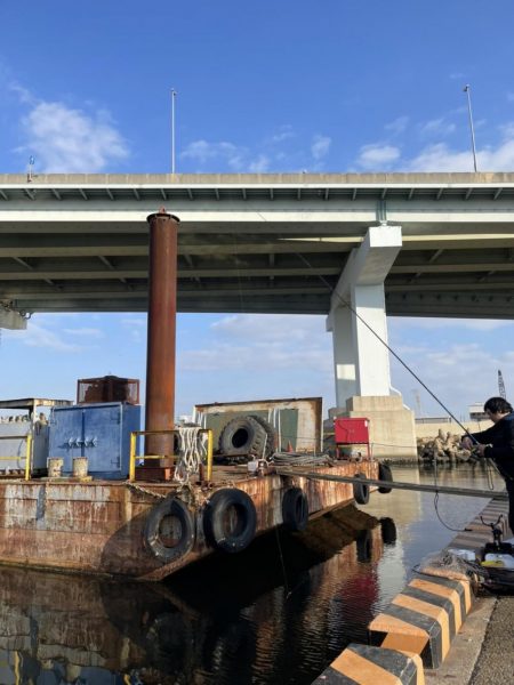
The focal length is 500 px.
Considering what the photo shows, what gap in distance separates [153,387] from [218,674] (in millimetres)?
8027

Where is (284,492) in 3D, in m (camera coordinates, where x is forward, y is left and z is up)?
(12.81, -0.72, -3.88)

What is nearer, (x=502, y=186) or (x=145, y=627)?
(x=145, y=627)

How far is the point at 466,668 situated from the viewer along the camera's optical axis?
4047 millimetres

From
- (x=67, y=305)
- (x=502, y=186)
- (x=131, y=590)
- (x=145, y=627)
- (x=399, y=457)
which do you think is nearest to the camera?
(x=145, y=627)

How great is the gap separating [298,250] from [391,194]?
746 cm

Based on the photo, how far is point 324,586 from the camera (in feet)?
30.9

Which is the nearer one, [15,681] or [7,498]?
[15,681]

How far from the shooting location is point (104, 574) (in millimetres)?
10320

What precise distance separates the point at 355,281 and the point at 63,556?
27291mm

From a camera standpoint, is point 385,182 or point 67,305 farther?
point 67,305

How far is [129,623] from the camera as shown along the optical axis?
7.84 meters

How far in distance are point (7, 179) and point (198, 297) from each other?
21.3 metres

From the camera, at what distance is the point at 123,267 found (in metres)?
37.7

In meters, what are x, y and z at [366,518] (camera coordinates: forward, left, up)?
(17.05, -3.75, -6.07)

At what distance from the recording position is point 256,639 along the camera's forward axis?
274 inches

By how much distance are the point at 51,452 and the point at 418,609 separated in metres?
11.6

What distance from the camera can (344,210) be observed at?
96.8ft

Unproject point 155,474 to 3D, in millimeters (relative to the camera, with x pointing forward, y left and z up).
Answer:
(11711, 2388, -3116)

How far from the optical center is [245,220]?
2909 centimetres

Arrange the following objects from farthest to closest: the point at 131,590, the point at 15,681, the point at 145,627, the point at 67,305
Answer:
the point at 67,305 > the point at 131,590 > the point at 145,627 > the point at 15,681

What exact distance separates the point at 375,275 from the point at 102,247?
18.4 meters

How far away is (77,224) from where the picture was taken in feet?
96.1
